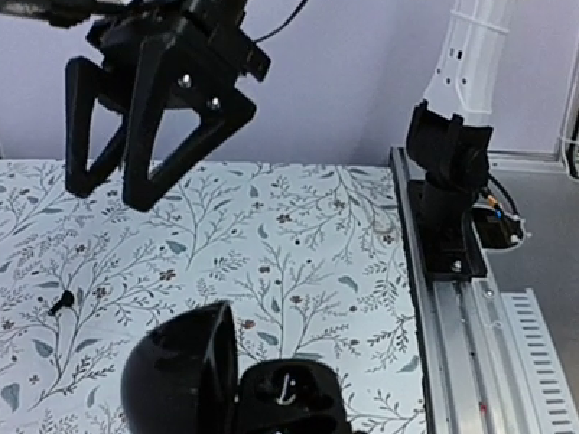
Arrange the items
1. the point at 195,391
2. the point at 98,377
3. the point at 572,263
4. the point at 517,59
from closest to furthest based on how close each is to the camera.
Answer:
the point at 195,391
the point at 98,377
the point at 572,263
the point at 517,59

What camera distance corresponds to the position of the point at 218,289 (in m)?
0.499

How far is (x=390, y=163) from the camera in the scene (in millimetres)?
737

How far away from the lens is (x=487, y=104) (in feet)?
1.503

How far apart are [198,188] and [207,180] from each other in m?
0.024

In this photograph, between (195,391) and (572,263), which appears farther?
(572,263)

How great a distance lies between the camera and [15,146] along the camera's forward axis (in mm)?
817

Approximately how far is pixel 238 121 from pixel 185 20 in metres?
0.058

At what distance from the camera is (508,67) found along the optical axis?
0.665 meters

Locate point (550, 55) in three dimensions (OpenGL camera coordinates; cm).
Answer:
(39.5, 24.1, -64.4)

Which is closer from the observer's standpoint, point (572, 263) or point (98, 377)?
point (98, 377)

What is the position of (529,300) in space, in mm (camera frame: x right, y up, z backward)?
(249, -88, -467)

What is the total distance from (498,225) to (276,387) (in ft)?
1.790

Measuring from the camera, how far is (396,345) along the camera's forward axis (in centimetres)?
42.9

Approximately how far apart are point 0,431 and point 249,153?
563mm

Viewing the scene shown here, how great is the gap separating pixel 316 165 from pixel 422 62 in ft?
0.716

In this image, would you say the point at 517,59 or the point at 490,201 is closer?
the point at 490,201

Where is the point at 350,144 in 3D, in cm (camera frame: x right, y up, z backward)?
(9.5, 11.3, -76.4)

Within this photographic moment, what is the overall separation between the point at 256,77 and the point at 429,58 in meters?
0.504

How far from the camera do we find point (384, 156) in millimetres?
767

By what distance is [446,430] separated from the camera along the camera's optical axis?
0.351m

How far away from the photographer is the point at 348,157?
0.776 m

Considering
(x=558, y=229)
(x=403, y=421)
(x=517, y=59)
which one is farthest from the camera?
(x=517, y=59)
